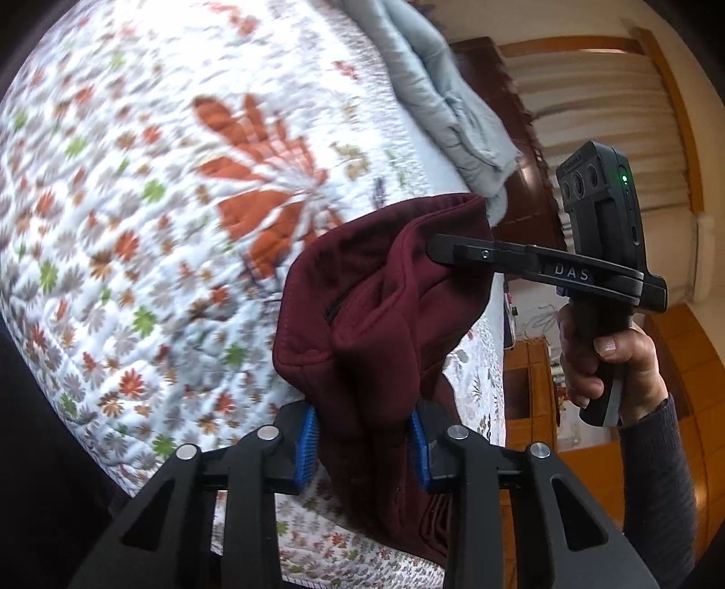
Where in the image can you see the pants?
(376, 317)

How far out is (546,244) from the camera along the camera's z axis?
5.594 ft

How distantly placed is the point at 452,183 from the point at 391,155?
0.58 m

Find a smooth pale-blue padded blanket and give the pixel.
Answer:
(435, 86)

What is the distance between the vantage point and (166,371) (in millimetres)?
109

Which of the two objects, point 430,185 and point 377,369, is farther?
point 430,185

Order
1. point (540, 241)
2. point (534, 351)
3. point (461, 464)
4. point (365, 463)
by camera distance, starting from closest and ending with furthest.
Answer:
point (461, 464) → point (365, 463) → point (540, 241) → point (534, 351)

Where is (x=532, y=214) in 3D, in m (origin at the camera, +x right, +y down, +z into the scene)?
(1.225, -0.666, 1.637)

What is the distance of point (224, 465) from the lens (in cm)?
6.3

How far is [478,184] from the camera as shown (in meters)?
1.16

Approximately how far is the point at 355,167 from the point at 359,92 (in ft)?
0.76

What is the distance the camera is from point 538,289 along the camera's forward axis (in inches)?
79.68

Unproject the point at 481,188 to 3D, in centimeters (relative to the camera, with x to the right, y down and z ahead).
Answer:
(59.0, -58.4, 118.1)

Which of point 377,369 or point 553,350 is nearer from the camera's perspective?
point 377,369

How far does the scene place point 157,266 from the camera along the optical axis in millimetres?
106

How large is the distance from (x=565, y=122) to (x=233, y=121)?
2.13 metres

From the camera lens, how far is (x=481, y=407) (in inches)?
22.62

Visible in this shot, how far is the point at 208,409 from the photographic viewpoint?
12.6cm
